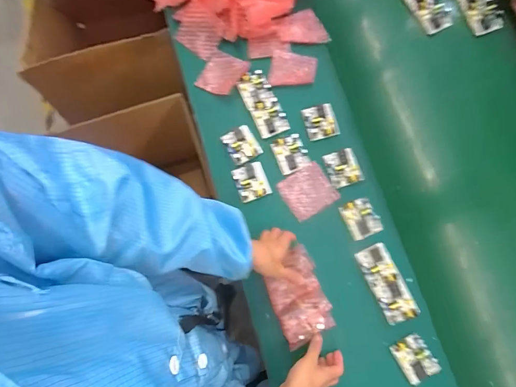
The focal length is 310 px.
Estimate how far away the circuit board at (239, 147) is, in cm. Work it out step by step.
Edges: (233, 129), (250, 161)
Physical span ~ 8.3 cm
Span in the image = sqrt((250 - 233)**2 + (161 - 129)**2) = 36 px
Distance from the camera = focal length * physical span / span in the image = 310 * 8.3 / 36 = 71.5 cm
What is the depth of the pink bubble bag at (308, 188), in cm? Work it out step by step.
Edges: (287, 206), (327, 177)
Physical span ~ 10.9 cm
Span in the image = sqrt((327 - 287)**2 + (206 - 177)**2) = 49 px
Distance from the camera = focal length * physical span / span in the image = 310 * 10.9 / 49 = 69.0 cm
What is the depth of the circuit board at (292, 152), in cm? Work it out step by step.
Edges: (277, 137), (294, 172)
Physical span ~ 8.6 cm
Span in the image = sqrt((294 - 277)**2 + (172 - 137)**2) = 39 px
Distance from the camera = focal length * physical span / span in the image = 310 * 8.6 / 39 = 68.4 cm
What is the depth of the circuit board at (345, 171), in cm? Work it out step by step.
Edges: (334, 151), (346, 187)
Physical span ~ 8.3 cm
Span in the image = sqrt((346 - 334)**2 + (187 - 151)**2) = 38 px
Distance from the camera = focal length * physical span / span in the image = 310 * 8.3 / 38 = 67.7 cm
